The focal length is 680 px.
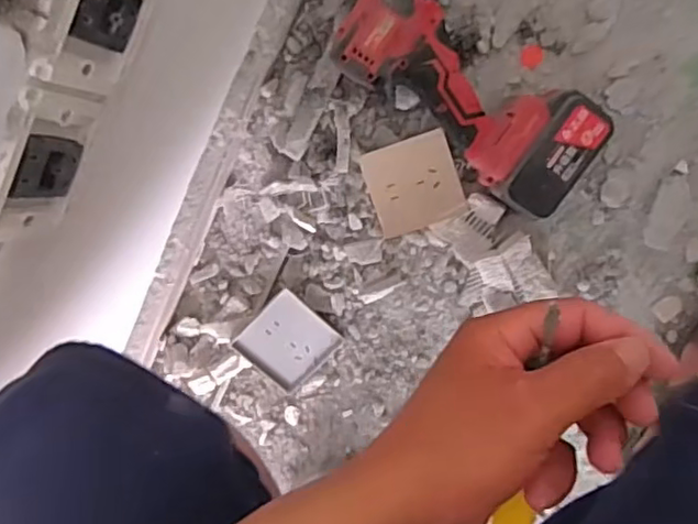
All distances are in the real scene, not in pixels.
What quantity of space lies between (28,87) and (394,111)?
39.2 cm

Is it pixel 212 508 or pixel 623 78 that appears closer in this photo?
pixel 212 508

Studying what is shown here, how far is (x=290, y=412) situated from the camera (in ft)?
2.410

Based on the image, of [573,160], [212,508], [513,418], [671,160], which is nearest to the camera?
[513,418]

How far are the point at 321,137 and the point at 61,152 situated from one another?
31.5 centimetres

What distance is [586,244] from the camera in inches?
26.47

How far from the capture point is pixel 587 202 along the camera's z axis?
666mm

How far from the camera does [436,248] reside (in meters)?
0.683

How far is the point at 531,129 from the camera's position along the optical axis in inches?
23.31

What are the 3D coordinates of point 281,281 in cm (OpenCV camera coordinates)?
(-6.9, 2.0, 70.2)

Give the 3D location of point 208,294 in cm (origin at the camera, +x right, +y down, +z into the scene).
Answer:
(-14.6, 3.4, 70.5)

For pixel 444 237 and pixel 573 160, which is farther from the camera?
pixel 444 237

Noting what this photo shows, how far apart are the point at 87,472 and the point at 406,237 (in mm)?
413

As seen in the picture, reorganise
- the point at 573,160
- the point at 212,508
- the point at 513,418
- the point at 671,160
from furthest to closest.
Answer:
the point at 671,160, the point at 573,160, the point at 212,508, the point at 513,418

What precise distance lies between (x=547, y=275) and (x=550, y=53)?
21.5cm

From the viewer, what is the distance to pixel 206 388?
2.327 ft

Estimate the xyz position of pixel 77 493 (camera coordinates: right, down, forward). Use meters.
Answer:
(-0.136, 0.116, 0.341)

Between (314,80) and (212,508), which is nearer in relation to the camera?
(212,508)

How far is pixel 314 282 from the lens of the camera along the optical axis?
0.703m

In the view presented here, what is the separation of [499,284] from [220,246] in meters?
0.284

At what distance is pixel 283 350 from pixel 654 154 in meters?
0.415

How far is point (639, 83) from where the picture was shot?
641 mm

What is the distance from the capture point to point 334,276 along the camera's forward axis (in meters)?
0.701
